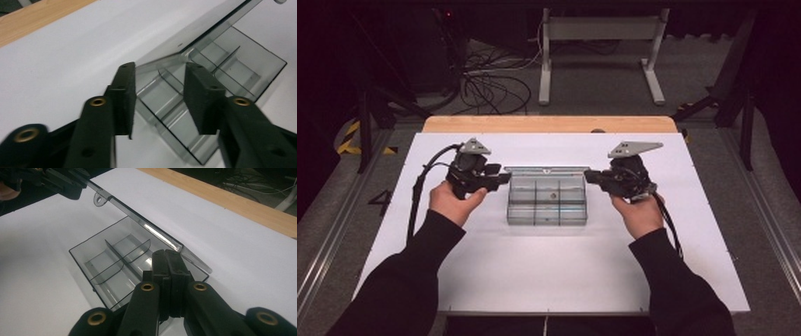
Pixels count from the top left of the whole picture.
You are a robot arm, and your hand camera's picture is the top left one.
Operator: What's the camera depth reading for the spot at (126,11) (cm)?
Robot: 31.4
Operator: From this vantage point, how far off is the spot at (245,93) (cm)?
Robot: 24.2
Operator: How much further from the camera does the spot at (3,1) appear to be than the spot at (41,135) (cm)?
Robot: 122.7
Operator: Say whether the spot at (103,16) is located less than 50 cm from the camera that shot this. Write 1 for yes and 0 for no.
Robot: 1
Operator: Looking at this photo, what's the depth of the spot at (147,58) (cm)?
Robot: 26.4
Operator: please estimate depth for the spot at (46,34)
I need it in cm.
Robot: 27.7
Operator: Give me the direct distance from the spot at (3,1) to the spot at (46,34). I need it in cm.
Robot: 150.5
